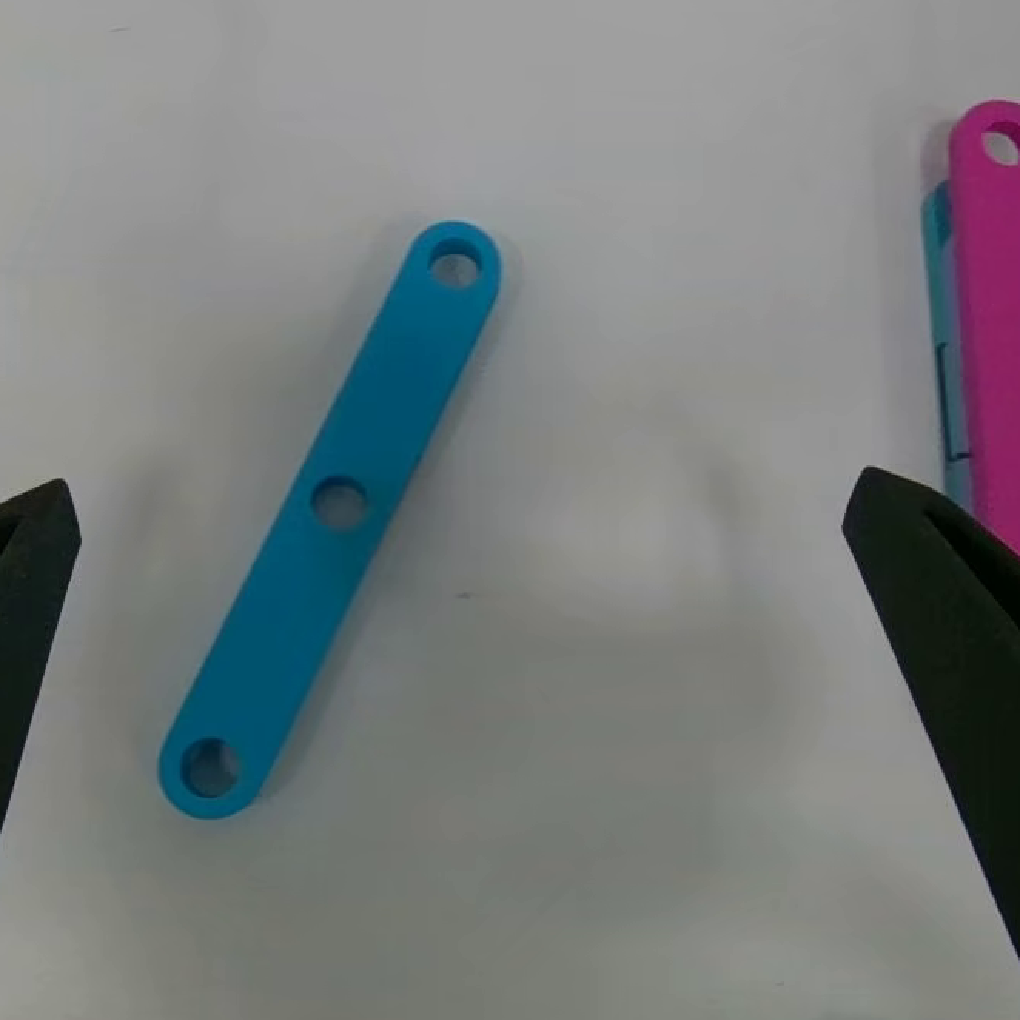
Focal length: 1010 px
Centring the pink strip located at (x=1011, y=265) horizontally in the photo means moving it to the left.
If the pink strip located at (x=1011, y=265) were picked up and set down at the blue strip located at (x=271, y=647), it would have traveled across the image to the left.
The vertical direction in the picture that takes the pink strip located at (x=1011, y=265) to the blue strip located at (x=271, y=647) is down.
